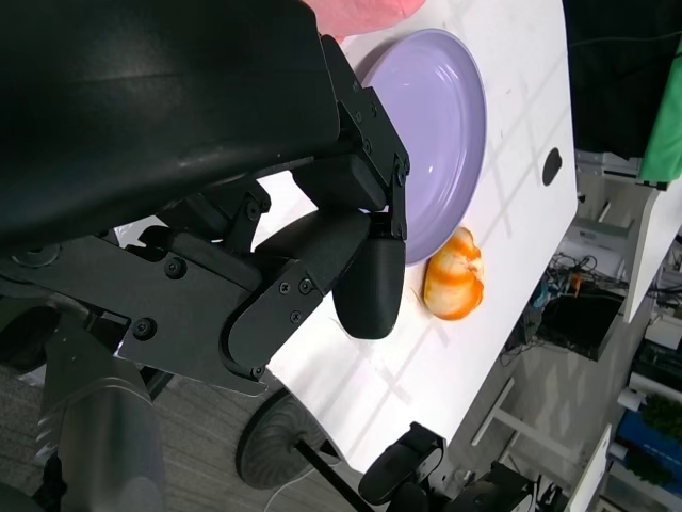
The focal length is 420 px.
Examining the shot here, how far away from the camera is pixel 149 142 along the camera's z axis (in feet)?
0.20

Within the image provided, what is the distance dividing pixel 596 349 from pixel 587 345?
5.1 centimetres

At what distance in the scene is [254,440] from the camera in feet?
4.62

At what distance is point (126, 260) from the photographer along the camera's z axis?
7.8 centimetres

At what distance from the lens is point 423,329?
52.5cm

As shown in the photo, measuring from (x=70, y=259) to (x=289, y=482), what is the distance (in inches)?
70.34

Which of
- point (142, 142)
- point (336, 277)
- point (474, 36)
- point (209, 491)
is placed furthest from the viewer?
point (209, 491)

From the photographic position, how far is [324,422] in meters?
0.43

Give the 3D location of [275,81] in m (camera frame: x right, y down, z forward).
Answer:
(-0.013, -0.032, 0.078)

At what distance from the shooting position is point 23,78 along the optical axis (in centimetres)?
5.1

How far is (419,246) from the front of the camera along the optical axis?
432 mm

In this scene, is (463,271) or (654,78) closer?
(463,271)

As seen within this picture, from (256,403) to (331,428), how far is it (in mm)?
1075

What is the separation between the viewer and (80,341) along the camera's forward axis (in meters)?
0.53

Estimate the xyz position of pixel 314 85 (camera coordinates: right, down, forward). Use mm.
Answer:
(-7, -35, 86)

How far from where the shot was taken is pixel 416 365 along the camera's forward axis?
538mm

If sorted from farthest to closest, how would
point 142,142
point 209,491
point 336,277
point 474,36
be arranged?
point 209,491
point 474,36
point 336,277
point 142,142

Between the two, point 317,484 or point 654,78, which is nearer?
point 654,78

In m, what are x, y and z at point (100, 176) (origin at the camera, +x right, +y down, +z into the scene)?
(-0.034, -0.011, 0.057)

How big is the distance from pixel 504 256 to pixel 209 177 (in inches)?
25.06

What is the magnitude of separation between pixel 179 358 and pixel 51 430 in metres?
0.46

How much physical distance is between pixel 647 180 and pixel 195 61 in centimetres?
121.4
